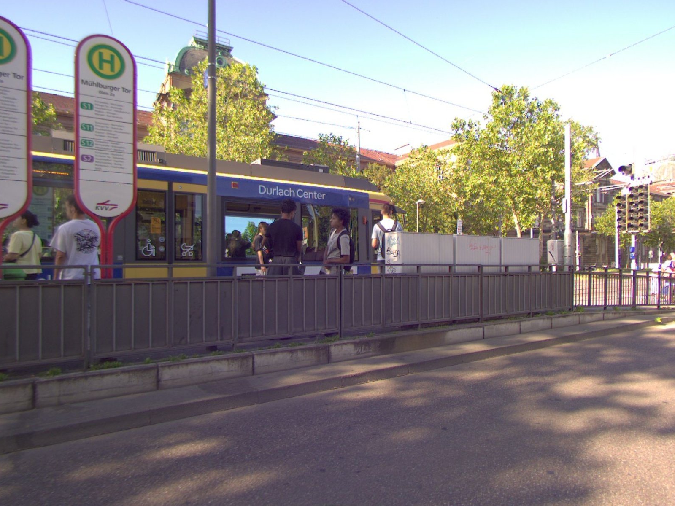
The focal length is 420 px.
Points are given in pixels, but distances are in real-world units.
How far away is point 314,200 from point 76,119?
5.85 m

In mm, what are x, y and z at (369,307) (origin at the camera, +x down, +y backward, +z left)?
(726, -5759, -441)

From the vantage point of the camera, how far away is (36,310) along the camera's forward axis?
12.1 ft

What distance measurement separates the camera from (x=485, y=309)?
714 cm

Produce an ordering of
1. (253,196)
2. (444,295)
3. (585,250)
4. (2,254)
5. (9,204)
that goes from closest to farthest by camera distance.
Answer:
(9,204)
(2,254)
(444,295)
(253,196)
(585,250)

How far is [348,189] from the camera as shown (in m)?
10.1

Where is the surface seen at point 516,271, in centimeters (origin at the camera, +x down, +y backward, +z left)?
(32, -764, -328)

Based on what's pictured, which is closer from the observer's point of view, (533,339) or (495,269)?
(533,339)

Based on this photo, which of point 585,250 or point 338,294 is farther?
point 585,250

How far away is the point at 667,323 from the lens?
907cm

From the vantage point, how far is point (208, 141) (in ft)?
15.4

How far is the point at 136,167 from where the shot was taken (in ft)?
24.7

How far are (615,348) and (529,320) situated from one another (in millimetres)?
1335

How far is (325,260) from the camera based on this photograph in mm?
5530

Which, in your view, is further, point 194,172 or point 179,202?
point 179,202

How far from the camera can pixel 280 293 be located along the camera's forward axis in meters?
5.03

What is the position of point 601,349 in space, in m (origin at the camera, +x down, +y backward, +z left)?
(1.47, -6.60, -4.19)

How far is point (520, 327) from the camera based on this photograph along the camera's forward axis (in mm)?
7386

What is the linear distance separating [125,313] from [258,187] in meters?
5.13

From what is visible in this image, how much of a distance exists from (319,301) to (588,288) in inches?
268

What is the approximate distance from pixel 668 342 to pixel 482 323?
3.41m

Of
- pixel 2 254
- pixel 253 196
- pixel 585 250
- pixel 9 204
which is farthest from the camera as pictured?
pixel 585 250

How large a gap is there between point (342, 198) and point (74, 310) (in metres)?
6.88
